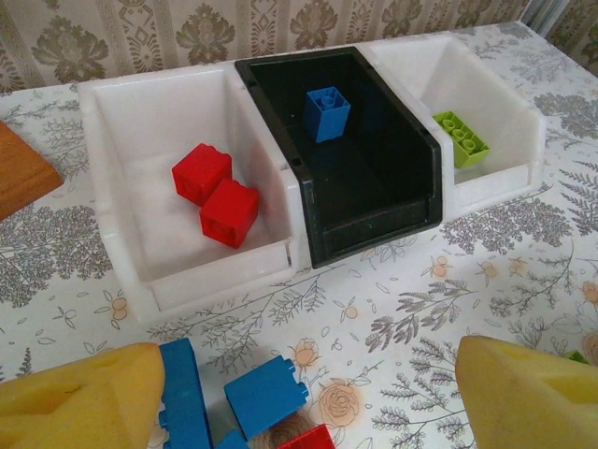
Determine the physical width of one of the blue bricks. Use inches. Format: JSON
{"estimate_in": 1.5}
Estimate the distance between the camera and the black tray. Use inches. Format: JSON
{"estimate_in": 10.9}
